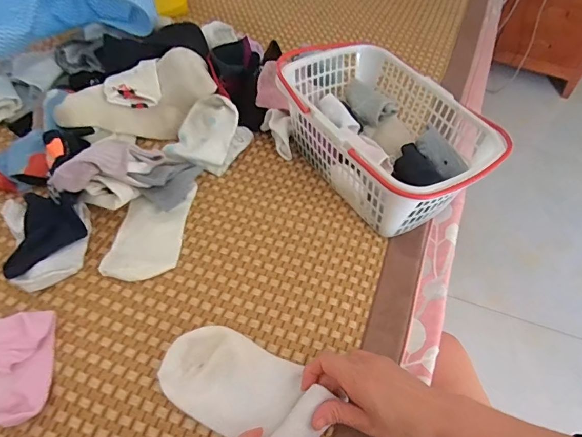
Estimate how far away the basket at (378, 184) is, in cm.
52.7
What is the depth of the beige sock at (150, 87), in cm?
54.7
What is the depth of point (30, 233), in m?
0.415
